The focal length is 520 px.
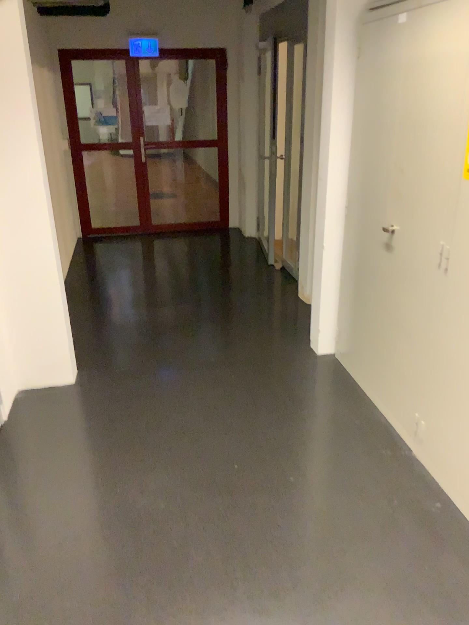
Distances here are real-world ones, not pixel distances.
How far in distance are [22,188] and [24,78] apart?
0.52 metres

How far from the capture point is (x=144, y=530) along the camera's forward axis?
2000 mm

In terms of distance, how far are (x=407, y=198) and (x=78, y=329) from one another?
8.35ft

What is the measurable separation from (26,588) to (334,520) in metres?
1.14

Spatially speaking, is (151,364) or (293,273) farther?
(293,273)

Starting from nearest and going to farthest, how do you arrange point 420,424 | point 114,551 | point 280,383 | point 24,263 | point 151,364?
point 114,551 → point 420,424 → point 24,263 → point 280,383 → point 151,364

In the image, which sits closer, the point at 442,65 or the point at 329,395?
the point at 442,65

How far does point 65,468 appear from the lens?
2.35 m

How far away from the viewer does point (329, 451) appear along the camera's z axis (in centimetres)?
242

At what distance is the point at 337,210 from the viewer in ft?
9.59

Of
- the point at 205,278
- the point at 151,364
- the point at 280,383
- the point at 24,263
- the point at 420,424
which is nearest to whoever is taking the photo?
the point at 420,424

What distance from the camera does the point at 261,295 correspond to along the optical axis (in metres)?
4.39

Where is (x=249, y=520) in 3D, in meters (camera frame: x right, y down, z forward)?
(0.06, 0.85, 2.04)

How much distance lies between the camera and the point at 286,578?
5.88ft

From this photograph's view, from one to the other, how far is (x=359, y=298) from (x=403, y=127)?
3.15 ft

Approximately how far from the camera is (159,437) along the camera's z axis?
2547mm

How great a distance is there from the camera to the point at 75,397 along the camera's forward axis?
2.90 meters

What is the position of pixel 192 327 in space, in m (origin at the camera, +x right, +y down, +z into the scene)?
(-0.30, 0.16, 3.80)

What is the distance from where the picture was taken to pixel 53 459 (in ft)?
7.91

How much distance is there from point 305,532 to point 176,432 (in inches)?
33.8

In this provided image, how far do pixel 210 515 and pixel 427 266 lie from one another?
134 centimetres

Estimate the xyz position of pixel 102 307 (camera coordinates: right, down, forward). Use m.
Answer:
(-1.06, 0.02, 4.17)
